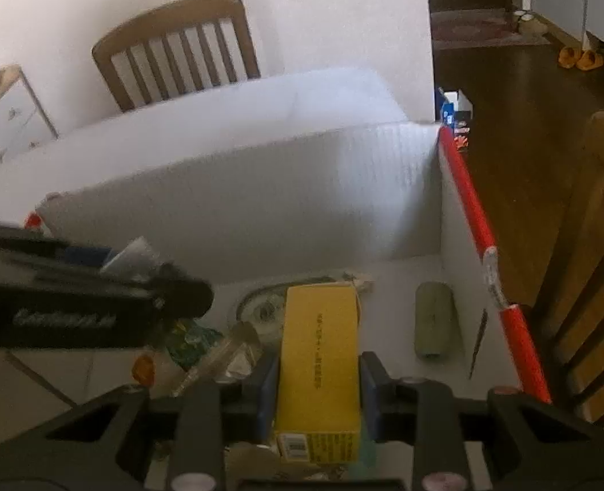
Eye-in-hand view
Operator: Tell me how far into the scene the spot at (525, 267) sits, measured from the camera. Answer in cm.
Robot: roughly 113.6 centimetres
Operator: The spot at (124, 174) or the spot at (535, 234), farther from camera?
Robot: the spot at (535, 234)
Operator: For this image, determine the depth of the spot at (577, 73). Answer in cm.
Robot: roughly 181.6 centimetres
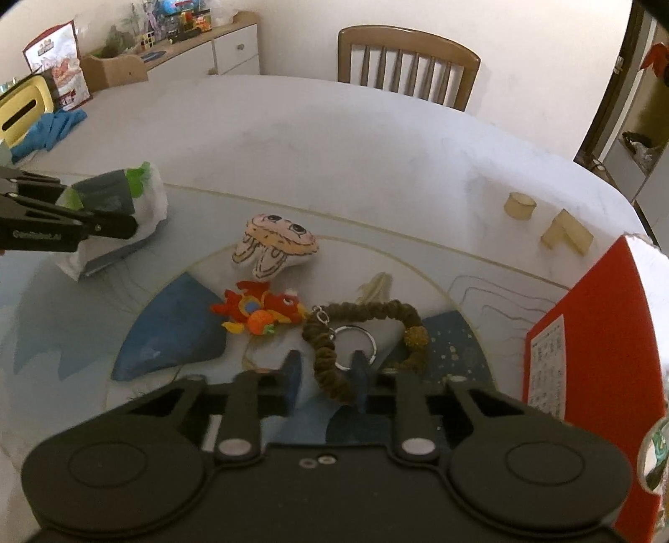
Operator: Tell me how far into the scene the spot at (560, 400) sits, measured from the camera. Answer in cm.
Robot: roughly 12.3 centimetres
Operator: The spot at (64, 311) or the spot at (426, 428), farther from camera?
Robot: the spot at (64, 311)
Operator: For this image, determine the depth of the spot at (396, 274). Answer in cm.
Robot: roughly 21.7 centimetres
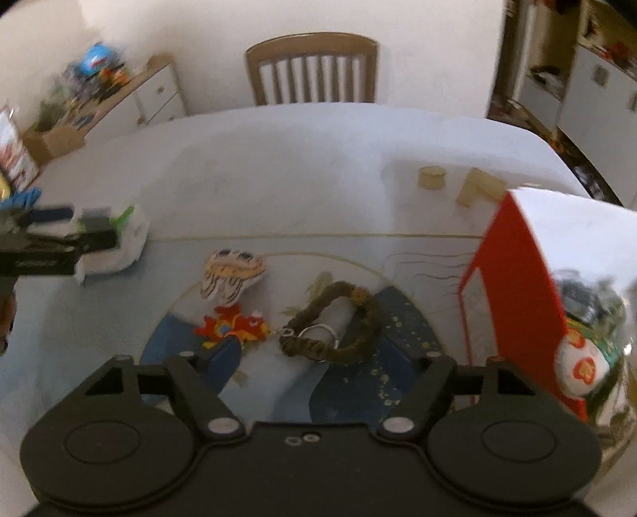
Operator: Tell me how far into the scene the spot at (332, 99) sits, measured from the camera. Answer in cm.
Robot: roughly 98.9 centimetres
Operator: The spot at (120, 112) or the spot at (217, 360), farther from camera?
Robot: the spot at (120, 112)
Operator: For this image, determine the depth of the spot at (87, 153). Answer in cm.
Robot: roughly 47.1 centimetres
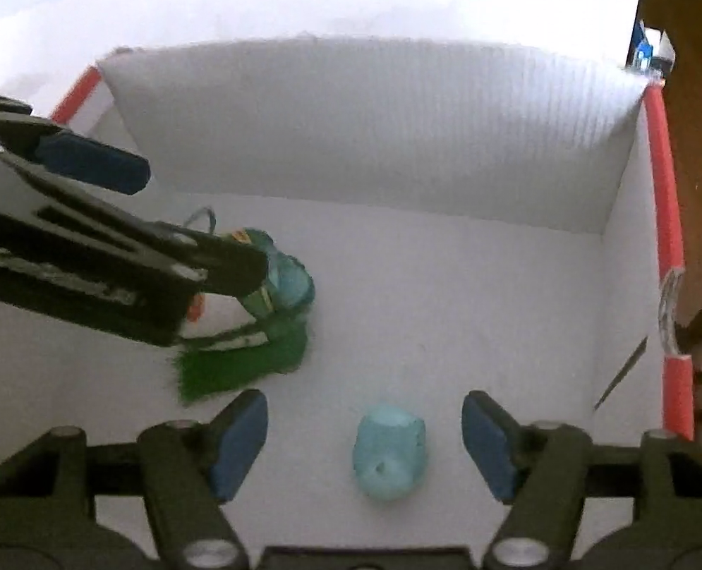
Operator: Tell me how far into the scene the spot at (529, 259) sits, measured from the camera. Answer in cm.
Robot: roughly 26.2 centimetres
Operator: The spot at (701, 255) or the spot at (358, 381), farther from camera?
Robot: the spot at (701, 255)
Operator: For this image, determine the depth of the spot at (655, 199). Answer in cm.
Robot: roughly 15.4 centimetres
